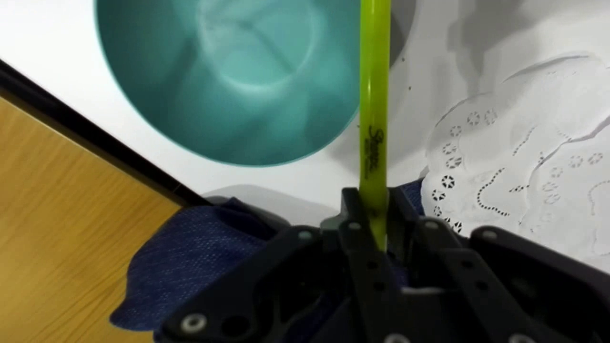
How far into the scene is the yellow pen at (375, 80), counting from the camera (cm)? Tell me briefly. Depth: 14.5 cm.
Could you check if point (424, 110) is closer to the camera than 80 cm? Yes.
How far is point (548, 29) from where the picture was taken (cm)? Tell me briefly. Around 27.6 cm.
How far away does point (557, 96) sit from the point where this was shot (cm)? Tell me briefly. Around 31.2 cm.
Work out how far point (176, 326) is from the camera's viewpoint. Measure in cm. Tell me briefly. It's roughly 8.0 cm from the lens.
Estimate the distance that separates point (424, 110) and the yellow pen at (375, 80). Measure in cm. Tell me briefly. It comes to 19.8 cm.
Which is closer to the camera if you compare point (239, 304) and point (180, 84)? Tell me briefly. point (239, 304)
